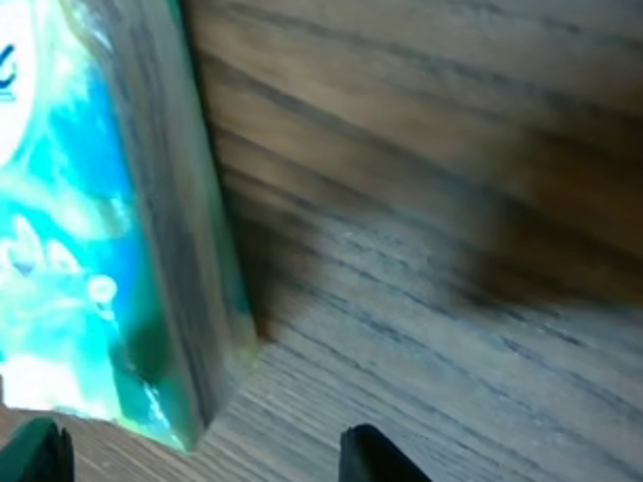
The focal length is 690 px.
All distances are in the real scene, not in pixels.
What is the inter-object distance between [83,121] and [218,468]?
0.095 meters

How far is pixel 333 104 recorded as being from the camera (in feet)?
0.332

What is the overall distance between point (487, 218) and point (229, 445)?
0.080 metres

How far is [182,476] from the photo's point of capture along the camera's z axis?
162 mm

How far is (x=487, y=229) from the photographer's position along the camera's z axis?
3.97 inches

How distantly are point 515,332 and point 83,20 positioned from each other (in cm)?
7.6

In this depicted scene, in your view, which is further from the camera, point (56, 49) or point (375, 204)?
point (375, 204)

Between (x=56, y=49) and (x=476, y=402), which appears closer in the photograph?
(x=56, y=49)

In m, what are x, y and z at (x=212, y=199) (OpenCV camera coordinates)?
(-0.018, -0.007, 0.113)

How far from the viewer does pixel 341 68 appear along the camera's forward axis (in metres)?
0.098

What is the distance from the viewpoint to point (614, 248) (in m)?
0.095

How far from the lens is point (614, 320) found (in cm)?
10.0

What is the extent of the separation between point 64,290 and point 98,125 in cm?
2.8

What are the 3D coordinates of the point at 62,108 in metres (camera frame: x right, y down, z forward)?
(-0.034, -0.017, 0.086)

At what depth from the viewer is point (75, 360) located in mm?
105

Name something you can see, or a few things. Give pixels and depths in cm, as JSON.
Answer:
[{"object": "pack", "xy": [60, 191], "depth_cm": 9.0}]

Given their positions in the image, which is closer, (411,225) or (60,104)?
(60,104)

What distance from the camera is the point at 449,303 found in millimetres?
109
